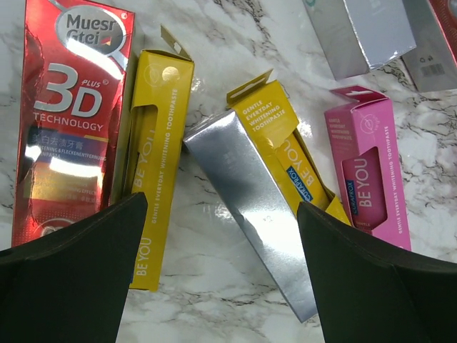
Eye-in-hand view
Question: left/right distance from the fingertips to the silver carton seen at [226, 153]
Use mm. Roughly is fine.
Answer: 4 millimetres to the right.

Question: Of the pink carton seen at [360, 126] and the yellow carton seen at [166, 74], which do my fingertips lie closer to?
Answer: The yellow carton.

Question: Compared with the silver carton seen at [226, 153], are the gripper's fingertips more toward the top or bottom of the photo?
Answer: Bottom.

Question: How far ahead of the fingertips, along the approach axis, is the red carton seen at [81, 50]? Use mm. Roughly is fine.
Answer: 73 millimetres.

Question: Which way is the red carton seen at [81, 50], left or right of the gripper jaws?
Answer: Left.

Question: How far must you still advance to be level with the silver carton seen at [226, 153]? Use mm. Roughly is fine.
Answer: 44 millimetres.

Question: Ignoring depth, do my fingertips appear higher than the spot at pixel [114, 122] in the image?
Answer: No.

